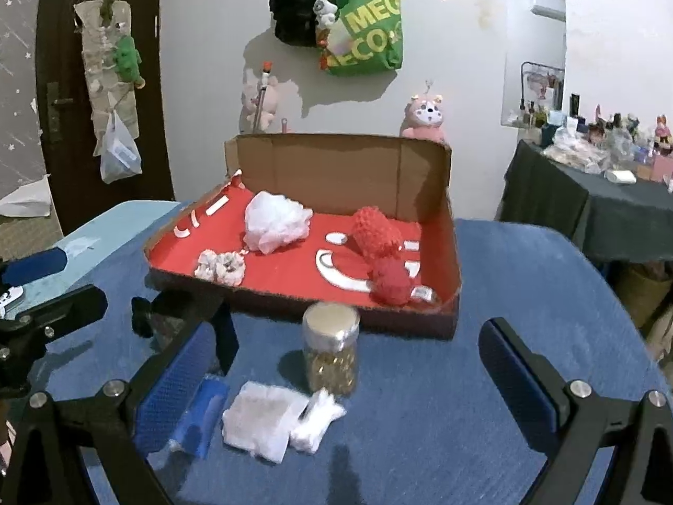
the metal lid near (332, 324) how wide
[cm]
3.8
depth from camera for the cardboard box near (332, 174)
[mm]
515
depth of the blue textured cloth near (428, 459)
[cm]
18.3
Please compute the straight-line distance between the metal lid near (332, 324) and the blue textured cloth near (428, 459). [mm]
126
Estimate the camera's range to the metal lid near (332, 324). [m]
0.215
